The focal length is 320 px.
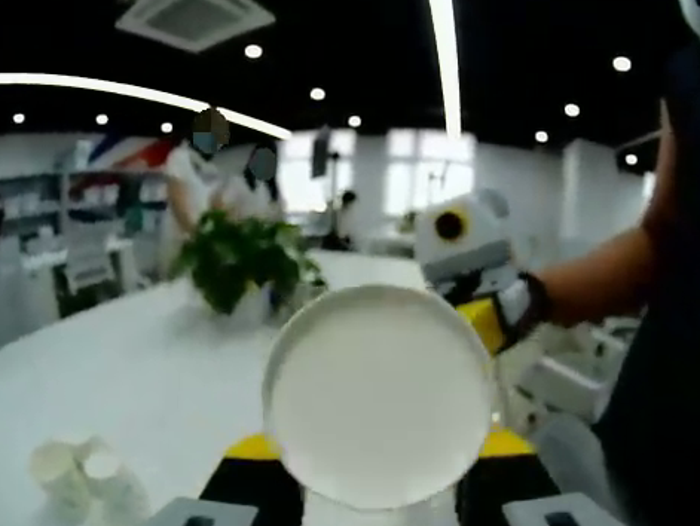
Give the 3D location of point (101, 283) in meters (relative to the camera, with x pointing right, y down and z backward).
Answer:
(-2.336, 0.113, -2.298)

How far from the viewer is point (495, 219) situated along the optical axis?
0.22 metres

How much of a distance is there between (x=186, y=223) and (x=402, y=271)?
114.5 centimetres

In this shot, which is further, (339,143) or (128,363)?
(339,143)

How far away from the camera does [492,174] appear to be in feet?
16.33

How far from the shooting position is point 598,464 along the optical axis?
0.18 metres

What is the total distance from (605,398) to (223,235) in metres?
1.31

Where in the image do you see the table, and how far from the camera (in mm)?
(143, 376), 515 mm

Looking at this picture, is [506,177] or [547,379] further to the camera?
[506,177]

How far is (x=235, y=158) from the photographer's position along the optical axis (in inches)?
239.95

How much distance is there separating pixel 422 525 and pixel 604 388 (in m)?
0.95

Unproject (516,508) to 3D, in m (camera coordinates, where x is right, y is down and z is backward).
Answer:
(0.036, 0.053, -0.047)

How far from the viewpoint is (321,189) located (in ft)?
19.31

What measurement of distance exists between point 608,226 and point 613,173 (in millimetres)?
836

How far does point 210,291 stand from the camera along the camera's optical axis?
28.91 inches

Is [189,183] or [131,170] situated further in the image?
[131,170]

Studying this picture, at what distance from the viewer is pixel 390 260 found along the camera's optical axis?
1882mm

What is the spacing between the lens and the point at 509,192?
4.89 metres
